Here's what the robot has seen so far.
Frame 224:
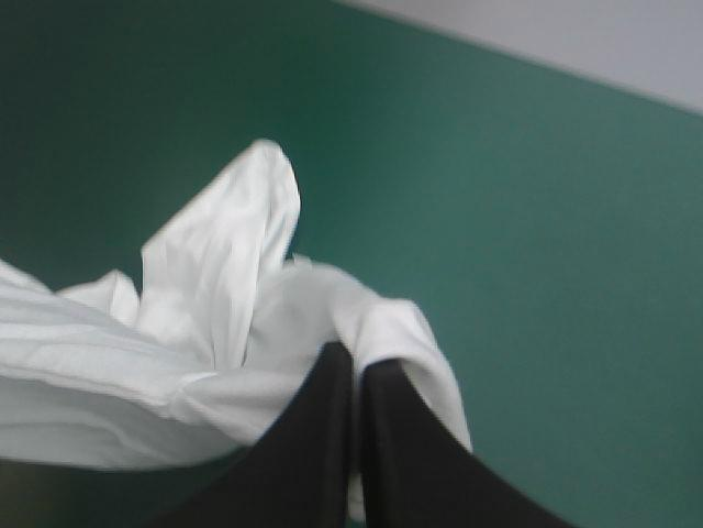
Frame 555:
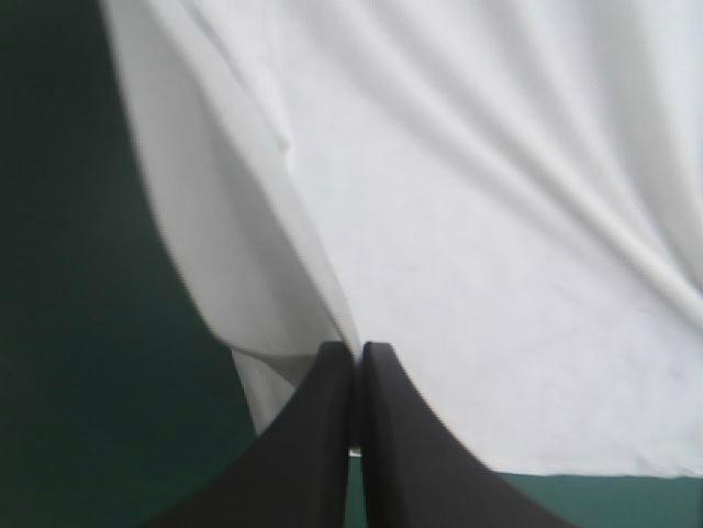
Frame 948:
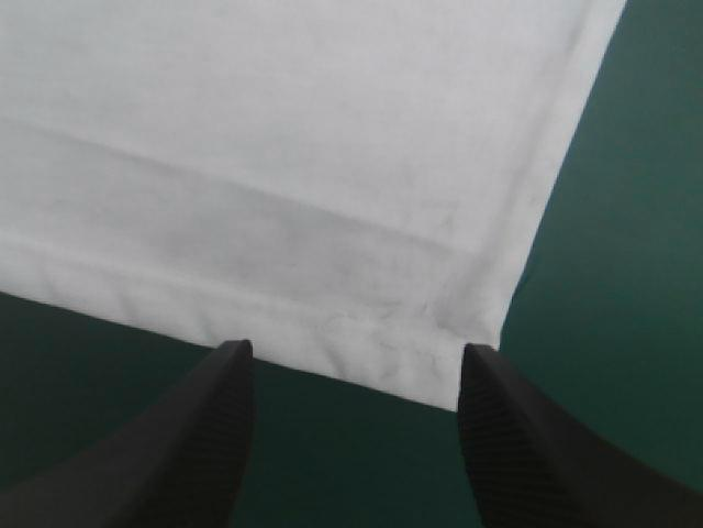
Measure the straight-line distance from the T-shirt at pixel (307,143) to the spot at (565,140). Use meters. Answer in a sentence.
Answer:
The distance is about 0.076 m.
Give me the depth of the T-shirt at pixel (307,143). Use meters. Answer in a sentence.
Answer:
The camera is 0.160 m from the T-shirt at pixel (307,143).
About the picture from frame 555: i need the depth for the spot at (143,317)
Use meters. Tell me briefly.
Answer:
About 0.238 m.
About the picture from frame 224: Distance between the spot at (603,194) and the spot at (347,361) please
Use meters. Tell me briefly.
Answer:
0.526 m or so.
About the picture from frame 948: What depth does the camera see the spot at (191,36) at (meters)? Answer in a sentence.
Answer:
The spot at (191,36) sits about 0.153 m away.
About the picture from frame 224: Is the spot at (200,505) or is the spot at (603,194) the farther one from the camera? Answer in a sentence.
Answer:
The spot at (603,194), it's more distant.
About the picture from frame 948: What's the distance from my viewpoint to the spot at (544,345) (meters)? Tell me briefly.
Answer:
Close to 0.179 m.
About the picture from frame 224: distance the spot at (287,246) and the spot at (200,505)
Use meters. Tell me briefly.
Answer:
roughly 0.464 m
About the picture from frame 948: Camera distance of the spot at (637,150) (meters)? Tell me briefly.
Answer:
Somewhere near 0.161 m.
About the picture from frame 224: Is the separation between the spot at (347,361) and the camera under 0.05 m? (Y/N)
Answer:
N
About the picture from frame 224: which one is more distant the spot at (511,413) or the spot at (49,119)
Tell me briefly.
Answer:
the spot at (49,119)
